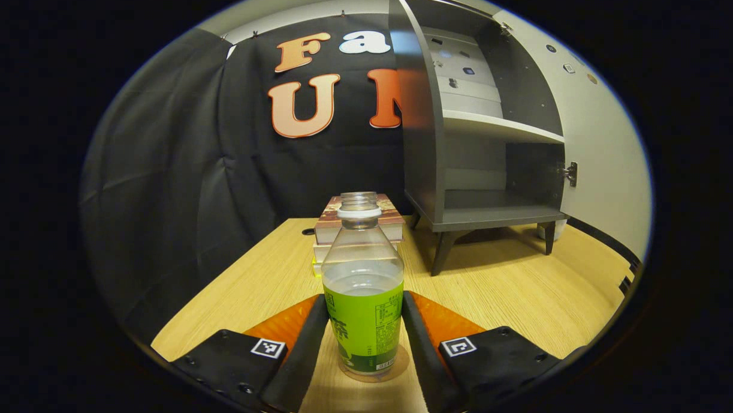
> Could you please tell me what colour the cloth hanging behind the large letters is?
The cloth is black.
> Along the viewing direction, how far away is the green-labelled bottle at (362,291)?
10.5 cm
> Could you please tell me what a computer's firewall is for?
Blocking unwanted network traffic
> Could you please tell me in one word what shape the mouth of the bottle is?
Round
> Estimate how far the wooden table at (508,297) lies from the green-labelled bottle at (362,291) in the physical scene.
32.6 cm
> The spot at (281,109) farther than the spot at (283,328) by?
58.9 cm
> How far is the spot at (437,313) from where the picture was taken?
10.0 cm
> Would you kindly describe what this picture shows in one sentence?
A gripper is positioned around a clear, labelled bottle on a wooden table, with stacked books, an open cabinet and a dark cloth with large letters behind it.
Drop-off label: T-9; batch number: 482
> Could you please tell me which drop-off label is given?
The drop-off label given is T-9.
